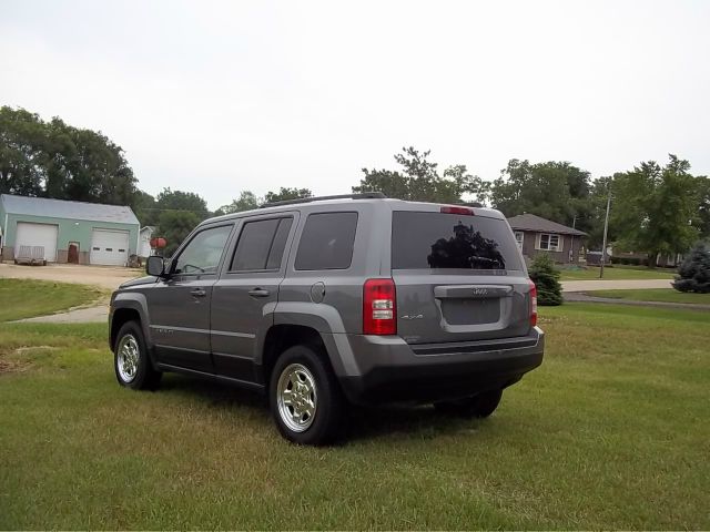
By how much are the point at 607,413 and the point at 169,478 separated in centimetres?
409

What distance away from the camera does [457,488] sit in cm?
404

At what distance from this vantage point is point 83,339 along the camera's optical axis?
10.9 metres

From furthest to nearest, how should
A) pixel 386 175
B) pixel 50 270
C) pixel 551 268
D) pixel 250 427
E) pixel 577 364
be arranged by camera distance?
pixel 50 270, pixel 386 175, pixel 551 268, pixel 577 364, pixel 250 427

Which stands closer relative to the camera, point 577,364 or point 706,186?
point 577,364

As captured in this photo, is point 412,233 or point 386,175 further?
point 386,175

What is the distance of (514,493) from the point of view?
13.2ft

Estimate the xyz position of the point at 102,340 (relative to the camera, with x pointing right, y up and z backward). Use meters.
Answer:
(-4.22, -1.25, -10.95)

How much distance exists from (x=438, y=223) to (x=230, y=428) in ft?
7.86

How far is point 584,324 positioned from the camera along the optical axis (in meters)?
13.5

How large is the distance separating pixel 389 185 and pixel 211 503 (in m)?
25.3

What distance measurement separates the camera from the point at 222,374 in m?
5.84

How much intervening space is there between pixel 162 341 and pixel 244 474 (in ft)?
8.64

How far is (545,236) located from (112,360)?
52.0 metres

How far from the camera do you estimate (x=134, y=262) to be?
55250 millimetres

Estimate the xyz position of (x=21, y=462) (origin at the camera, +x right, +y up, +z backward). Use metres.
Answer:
(-2.26, -1.34, -4.44)

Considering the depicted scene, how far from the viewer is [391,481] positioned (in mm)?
4152

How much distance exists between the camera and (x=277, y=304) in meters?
5.14

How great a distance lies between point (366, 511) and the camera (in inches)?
145

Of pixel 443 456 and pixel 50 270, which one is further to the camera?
pixel 50 270

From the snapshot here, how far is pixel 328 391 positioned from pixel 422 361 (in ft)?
2.40

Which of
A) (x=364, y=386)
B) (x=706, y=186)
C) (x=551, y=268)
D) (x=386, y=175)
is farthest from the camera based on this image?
(x=706, y=186)

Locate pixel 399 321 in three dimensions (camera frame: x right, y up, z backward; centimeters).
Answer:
(31, -39, -454)
